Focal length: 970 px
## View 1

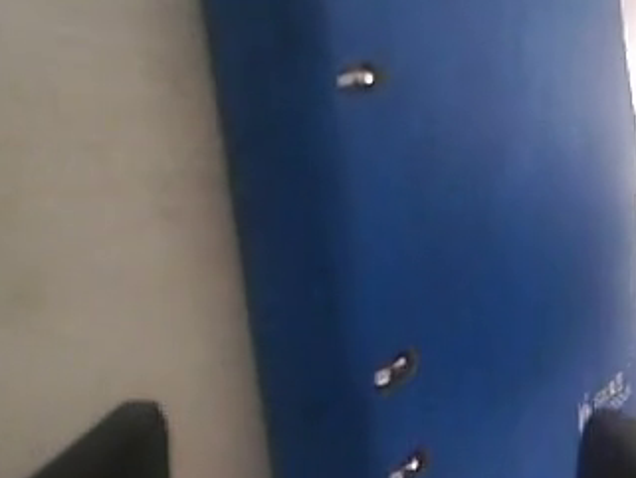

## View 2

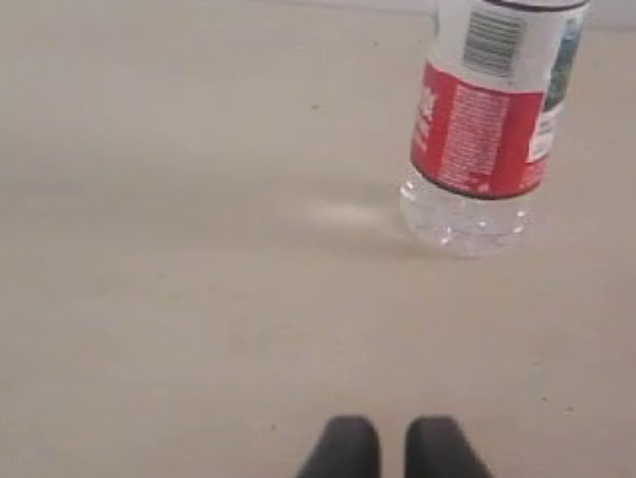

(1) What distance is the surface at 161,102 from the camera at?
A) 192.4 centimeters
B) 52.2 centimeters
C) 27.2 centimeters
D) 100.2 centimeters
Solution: B
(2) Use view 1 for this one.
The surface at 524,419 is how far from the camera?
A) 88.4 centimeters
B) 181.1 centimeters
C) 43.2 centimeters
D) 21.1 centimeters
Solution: D
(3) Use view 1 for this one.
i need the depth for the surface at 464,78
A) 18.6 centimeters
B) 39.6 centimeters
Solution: A
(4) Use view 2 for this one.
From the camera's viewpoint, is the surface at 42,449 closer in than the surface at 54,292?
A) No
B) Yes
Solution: B
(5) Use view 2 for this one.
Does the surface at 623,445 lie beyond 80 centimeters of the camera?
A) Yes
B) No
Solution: B
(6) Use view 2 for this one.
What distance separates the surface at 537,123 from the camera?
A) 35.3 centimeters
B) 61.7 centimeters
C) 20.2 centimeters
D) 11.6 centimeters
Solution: A
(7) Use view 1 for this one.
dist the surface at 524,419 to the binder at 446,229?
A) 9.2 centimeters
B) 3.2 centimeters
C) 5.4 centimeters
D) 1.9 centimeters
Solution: C
